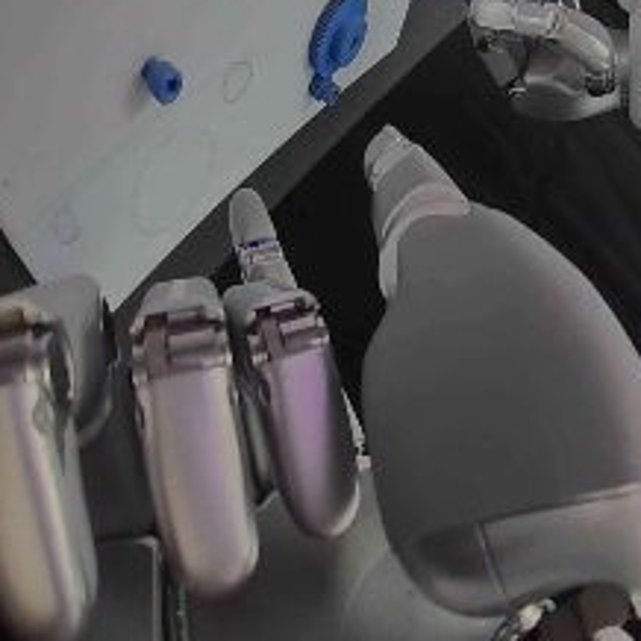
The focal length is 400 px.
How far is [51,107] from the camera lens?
114 mm

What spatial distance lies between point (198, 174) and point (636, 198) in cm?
147.4

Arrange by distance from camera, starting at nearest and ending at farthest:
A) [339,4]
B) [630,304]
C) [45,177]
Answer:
[45,177], [339,4], [630,304]

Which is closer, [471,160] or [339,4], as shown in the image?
[339,4]

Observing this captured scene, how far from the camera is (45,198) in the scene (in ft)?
0.442

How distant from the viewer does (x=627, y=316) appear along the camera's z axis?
0.861 meters

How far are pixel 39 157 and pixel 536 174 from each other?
112.4 cm

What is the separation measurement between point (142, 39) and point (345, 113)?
0.311 meters

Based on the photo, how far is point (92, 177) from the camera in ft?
0.549

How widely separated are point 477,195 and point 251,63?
0.772 m

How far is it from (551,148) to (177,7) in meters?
1.208

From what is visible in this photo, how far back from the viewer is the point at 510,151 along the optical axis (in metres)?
0.949

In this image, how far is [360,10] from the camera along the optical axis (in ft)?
0.835

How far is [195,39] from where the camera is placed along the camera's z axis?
155mm

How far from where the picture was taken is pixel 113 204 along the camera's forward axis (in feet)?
0.622

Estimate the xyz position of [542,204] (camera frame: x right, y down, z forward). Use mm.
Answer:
(593, -238, 919)

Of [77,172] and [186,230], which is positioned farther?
[186,230]

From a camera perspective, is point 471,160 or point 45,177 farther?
point 471,160

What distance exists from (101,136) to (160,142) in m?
0.054

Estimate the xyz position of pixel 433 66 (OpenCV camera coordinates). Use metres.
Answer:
(0.314, -0.577, 0.982)

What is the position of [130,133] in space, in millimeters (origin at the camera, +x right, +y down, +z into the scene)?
(-85, -62, 155)

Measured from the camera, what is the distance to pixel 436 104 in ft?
3.051

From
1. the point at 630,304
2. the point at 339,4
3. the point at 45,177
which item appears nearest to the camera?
the point at 45,177
